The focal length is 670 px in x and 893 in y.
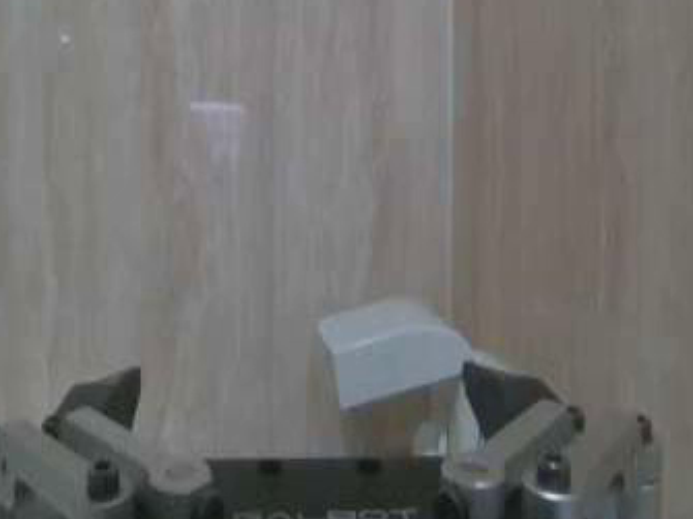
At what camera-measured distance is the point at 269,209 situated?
23.87 inches

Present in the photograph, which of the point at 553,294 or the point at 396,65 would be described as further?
the point at 396,65

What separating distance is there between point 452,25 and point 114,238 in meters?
0.348

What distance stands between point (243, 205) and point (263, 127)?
0.057 m

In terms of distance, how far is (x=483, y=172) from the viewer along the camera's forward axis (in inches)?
23.17

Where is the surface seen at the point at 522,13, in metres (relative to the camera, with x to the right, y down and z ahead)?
(0.135, -0.144, 0.521)

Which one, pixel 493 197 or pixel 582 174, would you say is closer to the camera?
pixel 582 174

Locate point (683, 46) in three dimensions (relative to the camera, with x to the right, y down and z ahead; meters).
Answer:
(0.175, -0.084, 0.360)

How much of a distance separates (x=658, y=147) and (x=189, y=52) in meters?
0.389

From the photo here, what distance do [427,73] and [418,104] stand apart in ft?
0.078

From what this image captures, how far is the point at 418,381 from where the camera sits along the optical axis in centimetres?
45.0

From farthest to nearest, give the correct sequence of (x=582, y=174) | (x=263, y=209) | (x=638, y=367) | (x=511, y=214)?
(x=263, y=209) → (x=511, y=214) → (x=582, y=174) → (x=638, y=367)

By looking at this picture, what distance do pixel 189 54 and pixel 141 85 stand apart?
48mm

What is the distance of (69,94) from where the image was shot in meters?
0.572

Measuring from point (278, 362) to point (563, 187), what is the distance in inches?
10.69

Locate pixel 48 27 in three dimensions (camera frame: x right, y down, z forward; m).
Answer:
(-0.266, -0.156, 0.568)

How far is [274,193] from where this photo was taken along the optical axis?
60.7 cm

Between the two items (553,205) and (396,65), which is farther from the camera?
(396,65)

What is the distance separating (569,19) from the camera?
1.511 ft

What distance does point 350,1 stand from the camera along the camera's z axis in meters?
0.620

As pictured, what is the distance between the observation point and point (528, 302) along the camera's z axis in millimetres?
520

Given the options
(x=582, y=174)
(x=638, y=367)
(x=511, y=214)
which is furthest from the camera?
(x=511, y=214)

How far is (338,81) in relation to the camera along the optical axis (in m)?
0.617
